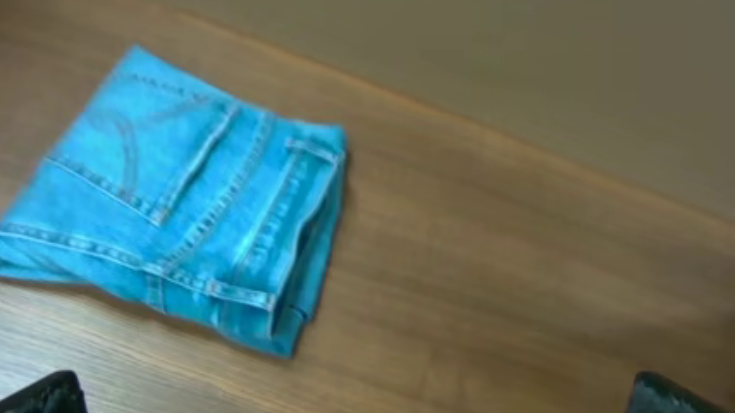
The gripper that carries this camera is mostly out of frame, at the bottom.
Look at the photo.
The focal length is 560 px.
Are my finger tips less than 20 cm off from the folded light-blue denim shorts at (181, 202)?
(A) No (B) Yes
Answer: A
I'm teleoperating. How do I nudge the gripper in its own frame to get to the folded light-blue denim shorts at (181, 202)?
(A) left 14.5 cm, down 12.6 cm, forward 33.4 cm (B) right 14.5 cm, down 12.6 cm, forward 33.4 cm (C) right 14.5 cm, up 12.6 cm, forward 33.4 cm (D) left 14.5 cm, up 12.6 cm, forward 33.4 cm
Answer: A
